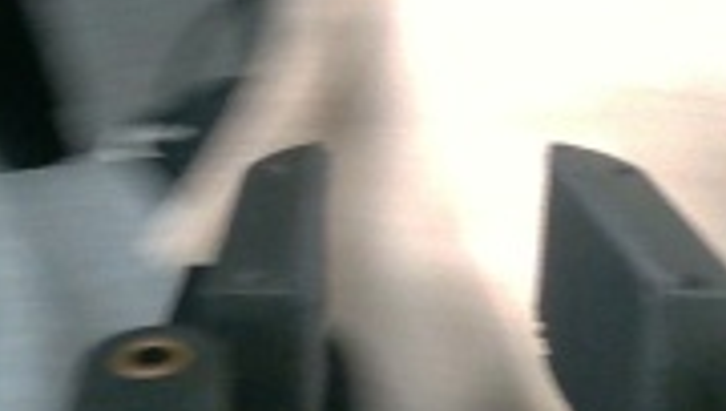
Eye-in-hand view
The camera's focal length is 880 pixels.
**Tell me how far into the scene pixel [356, 219] sits, measured from the camera.
(1) 6.2 inches
(2) 3.2 inches
(3) 1.6 inches**
(1)

**Is pixel [494, 400] further back in the scene than pixel [635, 130]?
(1) Yes
(2) No**
(2)

**distance pixel [215, 340] and pixel [494, 400]
(1) 0.9 inches
(2) 1.5 inches
(3) 0.5 inches
(4) 2.7 inches**
(4)

**Which has the larger depth value, pixel [522, 114] or pixel [457, 400]?
(1) pixel [522, 114]
(2) pixel [457, 400]**
(1)

**the depth at pixel [215, 340]?
(1) 2.8 inches
(2) 1.4 inches**
(1)

**Determine the distance from pixel [522, 114] to pixel [457, 400].
(1) 2.4 inches
(2) 1.1 inches
(3) 0.7 inches
(4) 1.6 inches**
(1)

